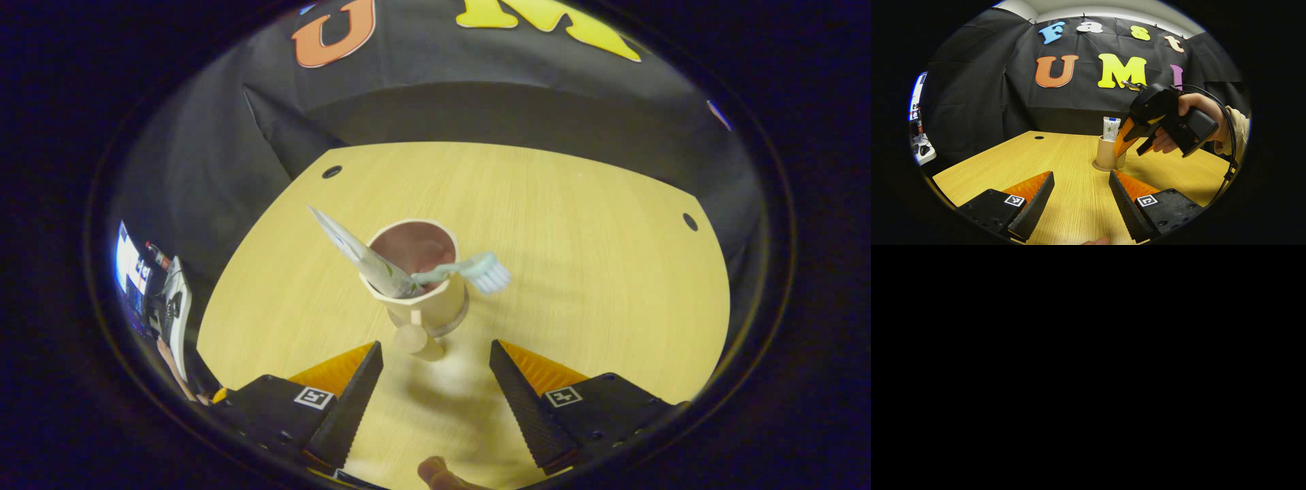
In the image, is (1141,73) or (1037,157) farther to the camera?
(1141,73)

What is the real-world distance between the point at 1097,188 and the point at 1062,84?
0.665m

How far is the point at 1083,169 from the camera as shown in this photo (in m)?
0.311

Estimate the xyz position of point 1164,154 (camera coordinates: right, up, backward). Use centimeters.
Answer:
(35.8, -16.3, -43.0)

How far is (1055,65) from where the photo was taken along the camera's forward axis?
0.667 metres

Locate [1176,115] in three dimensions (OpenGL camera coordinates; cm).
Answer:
(16.0, 1.5, -16.3)

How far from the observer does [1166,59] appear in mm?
615

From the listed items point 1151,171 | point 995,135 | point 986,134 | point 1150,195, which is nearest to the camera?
point 1150,195

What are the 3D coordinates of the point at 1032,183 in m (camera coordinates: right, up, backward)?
(-0.065, -0.078, -0.102)

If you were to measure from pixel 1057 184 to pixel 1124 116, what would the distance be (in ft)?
1.987

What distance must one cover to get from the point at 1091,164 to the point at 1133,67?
0.731 meters

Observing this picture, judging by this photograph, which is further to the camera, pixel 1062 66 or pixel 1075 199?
pixel 1062 66

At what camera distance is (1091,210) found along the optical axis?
0.153m

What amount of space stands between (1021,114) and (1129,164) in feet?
2.359

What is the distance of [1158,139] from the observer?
21.5cm

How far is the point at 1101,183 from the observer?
0.246 m

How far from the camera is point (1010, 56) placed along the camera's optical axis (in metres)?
0.564

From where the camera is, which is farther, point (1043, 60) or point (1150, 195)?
point (1043, 60)

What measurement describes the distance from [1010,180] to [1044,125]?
21.45 inches

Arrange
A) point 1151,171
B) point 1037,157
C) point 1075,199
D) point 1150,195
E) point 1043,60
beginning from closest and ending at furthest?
point 1150,195, point 1075,199, point 1151,171, point 1037,157, point 1043,60

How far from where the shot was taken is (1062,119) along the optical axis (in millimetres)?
707

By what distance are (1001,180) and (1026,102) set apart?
23.51 inches

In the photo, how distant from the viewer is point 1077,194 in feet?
0.658
